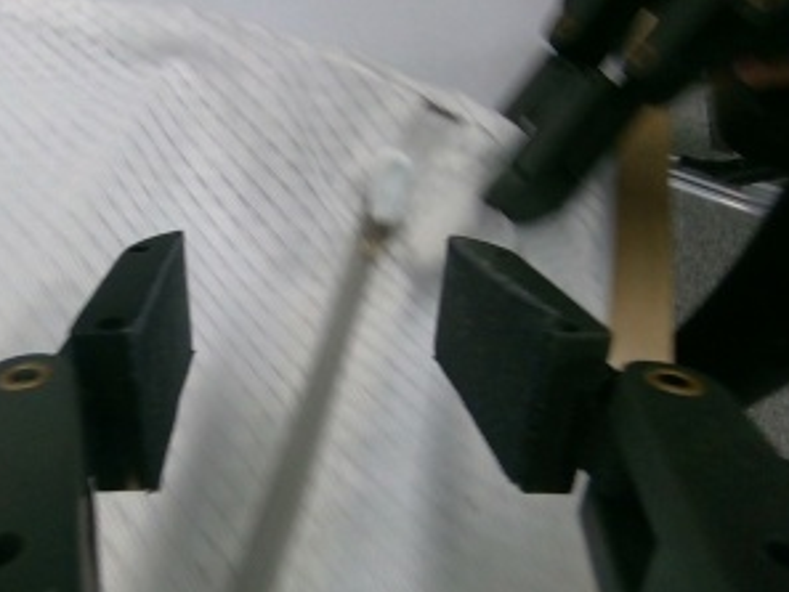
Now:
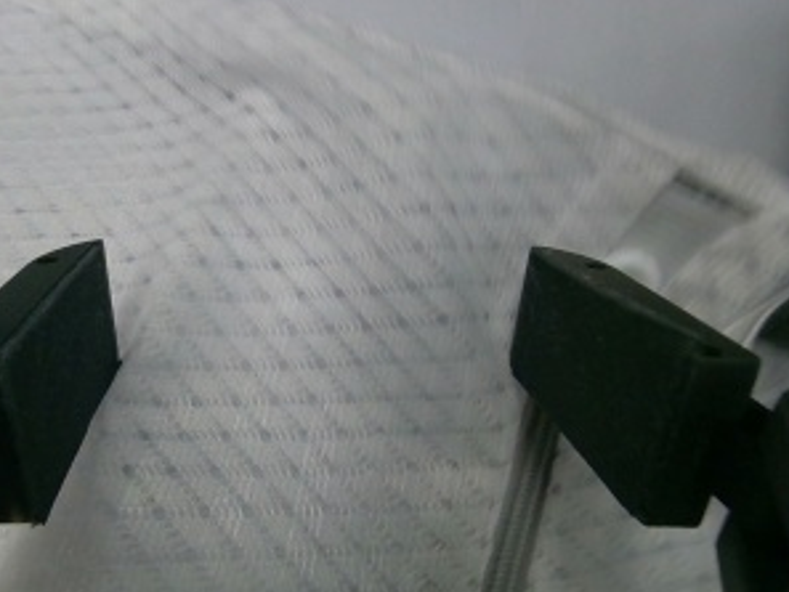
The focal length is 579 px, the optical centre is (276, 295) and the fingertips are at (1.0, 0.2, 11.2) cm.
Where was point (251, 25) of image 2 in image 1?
[172, 20]
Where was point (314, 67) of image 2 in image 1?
[213, 44]
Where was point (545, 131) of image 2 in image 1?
[353, 81]
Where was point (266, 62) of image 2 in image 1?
[183, 42]
